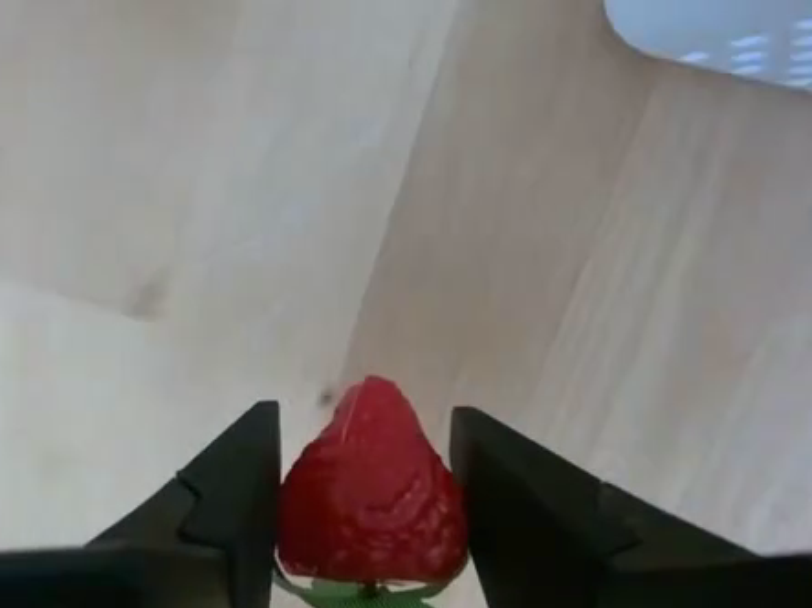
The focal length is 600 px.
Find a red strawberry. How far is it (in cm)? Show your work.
Pixel: (371, 497)
Edge pixels: (373, 376), (373, 581)
Apparent size = 581 - 376 = 205 px
True size ≈ 3.4 cm
Distance = focal length * true size / apparent size = 600 * 3.4 / 205 = 10.0 cm
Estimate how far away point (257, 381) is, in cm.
15.2
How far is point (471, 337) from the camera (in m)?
0.147
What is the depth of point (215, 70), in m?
0.137
